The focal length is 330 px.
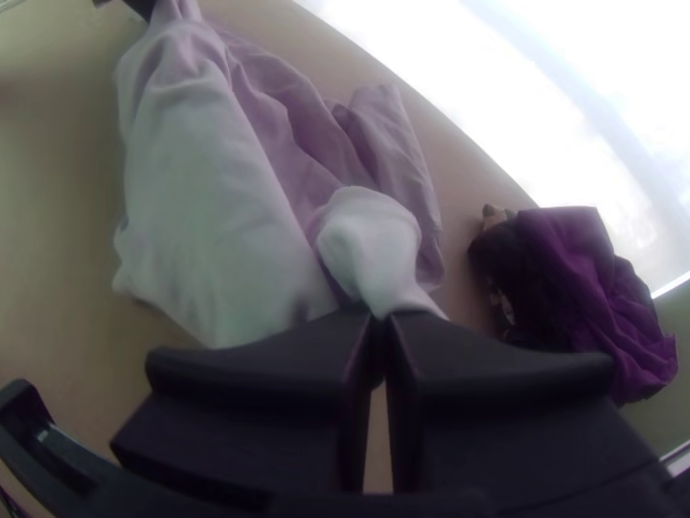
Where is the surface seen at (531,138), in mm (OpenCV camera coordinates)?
(401, -255, 595)

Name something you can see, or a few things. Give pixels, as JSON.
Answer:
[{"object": "t-shirt", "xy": [209, 211]}]

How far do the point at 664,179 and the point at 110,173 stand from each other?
2.988ft

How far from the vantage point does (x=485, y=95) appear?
0.60 m

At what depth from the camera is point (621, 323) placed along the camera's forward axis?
0.834 ft

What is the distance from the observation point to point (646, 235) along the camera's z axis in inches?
20.52

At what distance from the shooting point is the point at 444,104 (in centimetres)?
66.7

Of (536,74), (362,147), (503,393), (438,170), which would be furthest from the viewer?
(536,74)

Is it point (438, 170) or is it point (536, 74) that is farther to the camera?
point (536, 74)

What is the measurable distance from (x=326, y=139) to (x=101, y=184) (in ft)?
0.76

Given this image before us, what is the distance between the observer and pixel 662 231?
485mm

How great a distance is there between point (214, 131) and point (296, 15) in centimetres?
49.0

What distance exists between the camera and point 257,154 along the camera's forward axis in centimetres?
15.7

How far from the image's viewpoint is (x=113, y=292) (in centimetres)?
21.4

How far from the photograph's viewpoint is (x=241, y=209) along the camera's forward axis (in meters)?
0.14

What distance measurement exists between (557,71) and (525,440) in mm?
699

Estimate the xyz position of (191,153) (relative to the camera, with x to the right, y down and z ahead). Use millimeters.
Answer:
(-84, -54, 156)

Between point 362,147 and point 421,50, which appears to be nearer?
point 362,147
